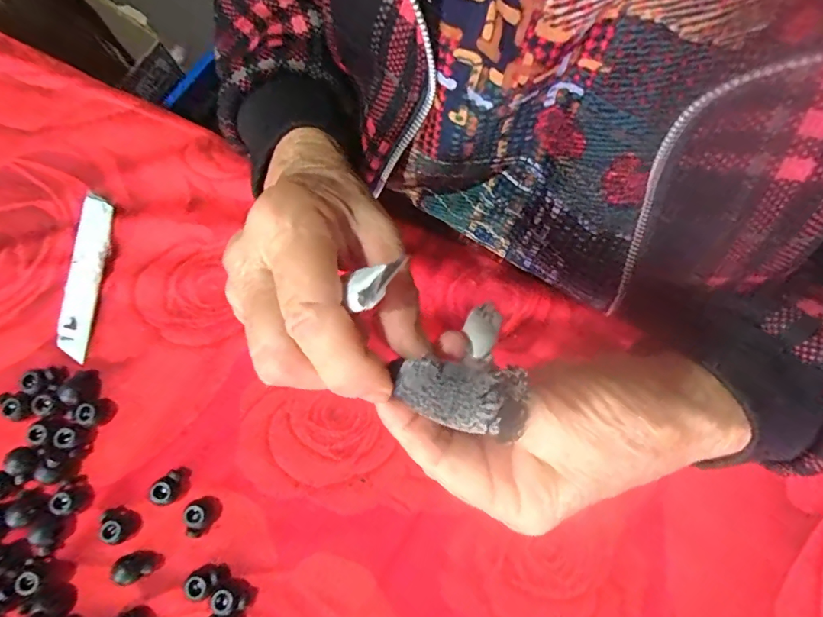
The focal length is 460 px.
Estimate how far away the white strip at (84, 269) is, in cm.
28.9
